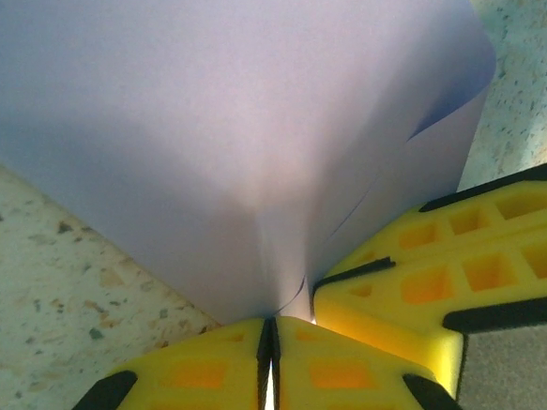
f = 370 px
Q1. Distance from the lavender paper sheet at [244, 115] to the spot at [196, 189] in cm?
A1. 1.7 cm

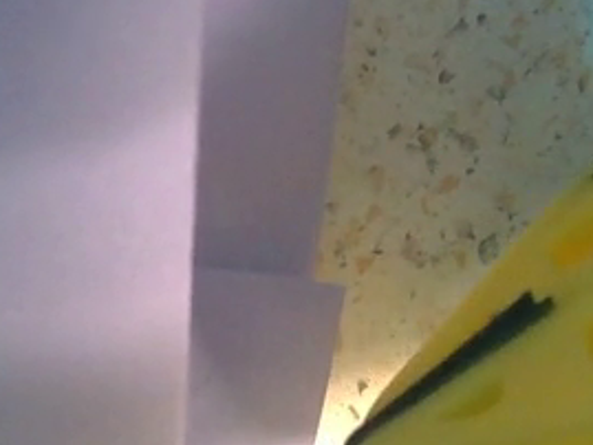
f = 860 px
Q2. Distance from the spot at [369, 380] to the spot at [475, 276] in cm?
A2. 1.9 cm

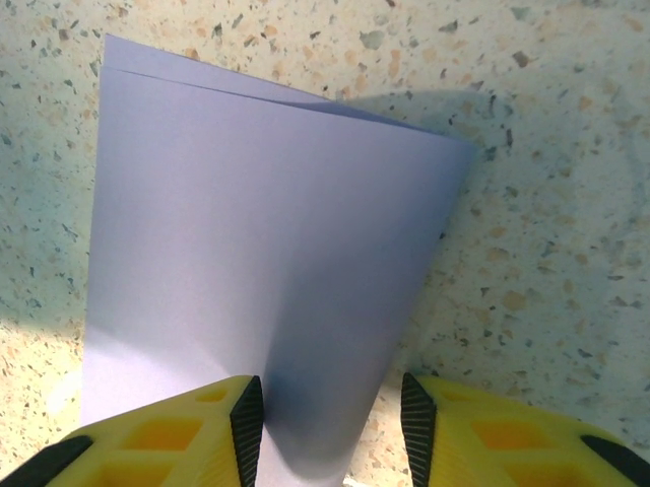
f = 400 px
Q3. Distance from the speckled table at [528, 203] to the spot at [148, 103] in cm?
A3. 9.0 cm

